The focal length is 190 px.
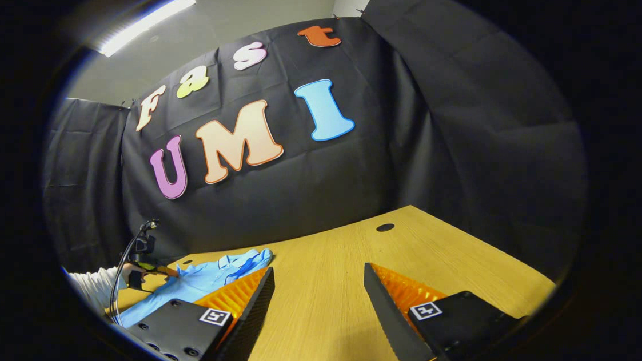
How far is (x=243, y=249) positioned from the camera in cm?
68.9

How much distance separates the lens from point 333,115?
0.69m

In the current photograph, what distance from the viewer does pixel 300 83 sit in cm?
71.5

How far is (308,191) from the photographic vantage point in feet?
2.24

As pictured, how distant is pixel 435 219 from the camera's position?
1.426 feet

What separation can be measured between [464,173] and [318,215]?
61.8 centimetres

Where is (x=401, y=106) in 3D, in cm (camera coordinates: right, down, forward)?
(33.9, -35.8, 66.3)

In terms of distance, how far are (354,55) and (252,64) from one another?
0.51 m

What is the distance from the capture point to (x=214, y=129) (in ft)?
2.28

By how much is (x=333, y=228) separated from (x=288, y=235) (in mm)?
181

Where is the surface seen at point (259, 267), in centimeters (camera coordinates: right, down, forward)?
(-17.5, 27.8, 44.5)

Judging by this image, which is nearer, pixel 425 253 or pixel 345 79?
pixel 425 253

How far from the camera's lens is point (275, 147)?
697 mm

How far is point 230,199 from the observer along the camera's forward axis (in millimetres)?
694

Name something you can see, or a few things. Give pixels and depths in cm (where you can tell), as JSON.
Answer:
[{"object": "shirt", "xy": [202, 279], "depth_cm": 39.3}, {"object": "white sleeve", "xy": [96, 281]}]

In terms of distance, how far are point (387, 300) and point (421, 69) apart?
896mm

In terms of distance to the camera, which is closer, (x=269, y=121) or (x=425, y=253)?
(x=425, y=253)
